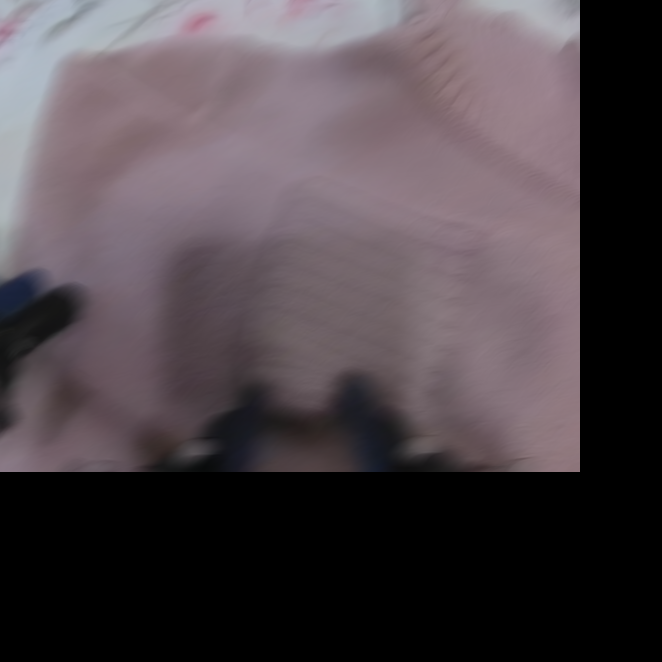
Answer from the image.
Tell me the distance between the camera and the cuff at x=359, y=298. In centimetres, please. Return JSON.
{"answer_cm": 12.1}

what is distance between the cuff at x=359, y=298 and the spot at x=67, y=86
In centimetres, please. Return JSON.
{"answer_cm": 18.5}

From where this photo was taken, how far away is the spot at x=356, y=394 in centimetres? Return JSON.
{"answer_cm": 9.9}

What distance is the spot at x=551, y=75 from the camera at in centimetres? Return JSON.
{"answer_cm": 15.2}

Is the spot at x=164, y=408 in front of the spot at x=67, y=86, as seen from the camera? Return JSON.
{"answer": true}

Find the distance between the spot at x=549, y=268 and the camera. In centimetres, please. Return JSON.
{"answer_cm": 11.8}

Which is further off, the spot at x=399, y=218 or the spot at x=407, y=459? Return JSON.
{"answer": "spot at x=399, y=218"}

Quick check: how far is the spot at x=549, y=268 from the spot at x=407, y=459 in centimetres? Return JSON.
{"answer_cm": 11.0}

